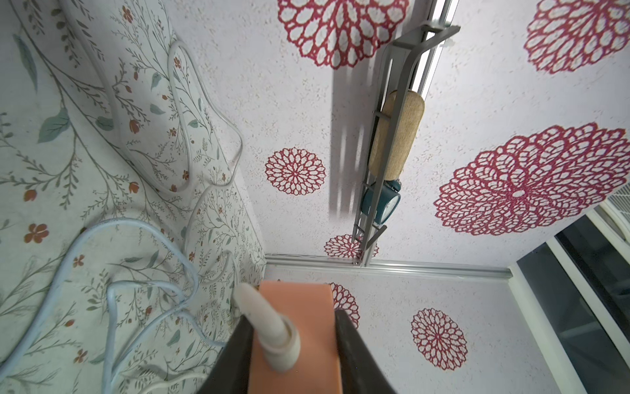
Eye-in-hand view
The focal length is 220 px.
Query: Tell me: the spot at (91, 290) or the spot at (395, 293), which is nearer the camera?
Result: spot at (91, 290)
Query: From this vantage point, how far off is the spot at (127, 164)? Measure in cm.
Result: 26.8
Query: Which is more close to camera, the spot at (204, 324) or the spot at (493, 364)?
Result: spot at (204, 324)
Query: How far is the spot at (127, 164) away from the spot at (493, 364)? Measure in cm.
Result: 107.9
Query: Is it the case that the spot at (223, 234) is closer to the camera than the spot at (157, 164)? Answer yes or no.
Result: No.
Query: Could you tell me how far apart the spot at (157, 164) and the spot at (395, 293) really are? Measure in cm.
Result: 88.1
